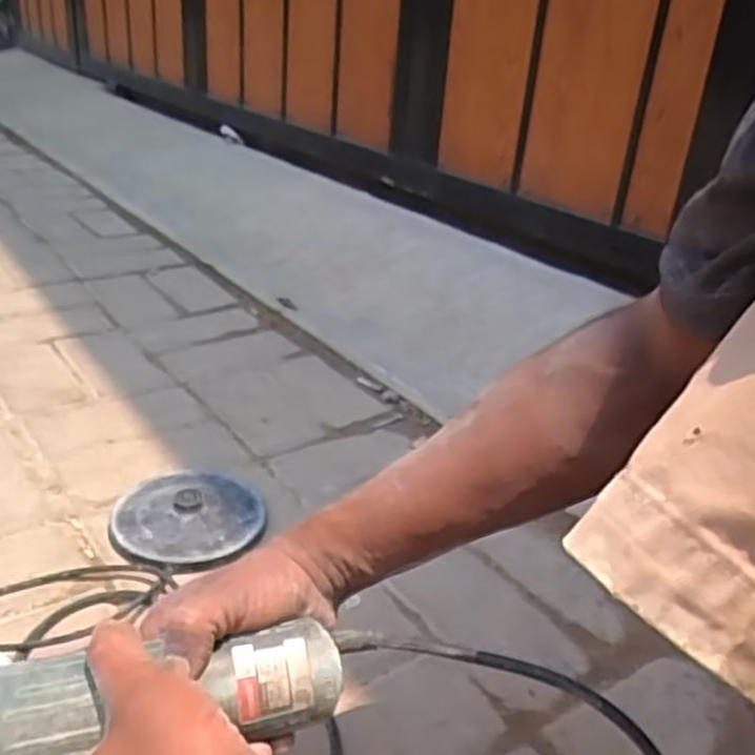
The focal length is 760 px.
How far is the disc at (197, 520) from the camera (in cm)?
75.6
